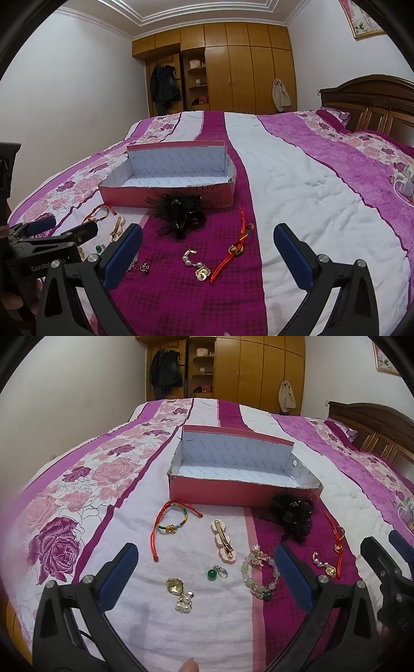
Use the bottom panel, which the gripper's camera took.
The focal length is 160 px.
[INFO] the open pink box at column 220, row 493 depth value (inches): 9.0
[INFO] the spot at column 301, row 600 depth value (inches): 2.2
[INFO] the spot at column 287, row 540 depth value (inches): 7.5
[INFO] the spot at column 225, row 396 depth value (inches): 85.4
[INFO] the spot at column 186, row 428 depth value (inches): 12.5
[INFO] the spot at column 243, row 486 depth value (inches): 8.6
